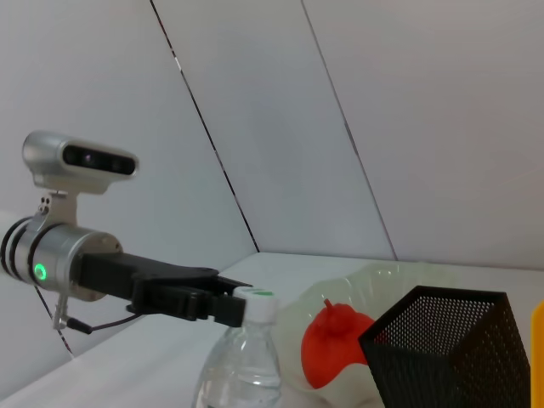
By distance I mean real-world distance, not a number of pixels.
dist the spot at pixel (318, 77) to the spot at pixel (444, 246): 28.6 centimetres
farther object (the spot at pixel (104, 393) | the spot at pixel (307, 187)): the spot at pixel (307, 187)
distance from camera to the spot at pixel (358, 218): 77.9 centimetres
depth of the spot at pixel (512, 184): 55.4 centimetres
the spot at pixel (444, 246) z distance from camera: 66.6 centimetres
